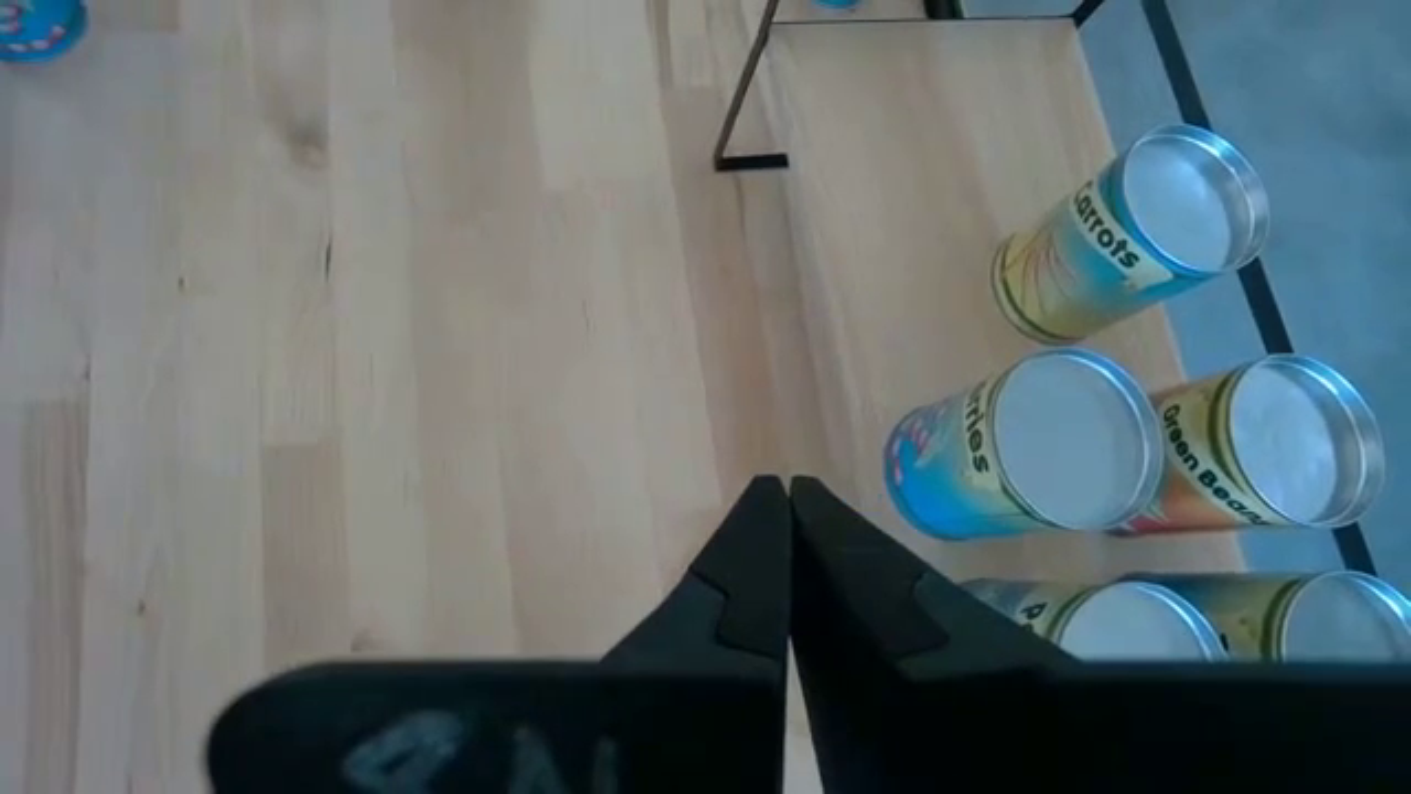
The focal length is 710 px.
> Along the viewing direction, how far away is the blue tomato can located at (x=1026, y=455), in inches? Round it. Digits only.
10
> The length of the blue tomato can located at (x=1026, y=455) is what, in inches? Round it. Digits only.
4
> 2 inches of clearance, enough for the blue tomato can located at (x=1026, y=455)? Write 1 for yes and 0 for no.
0
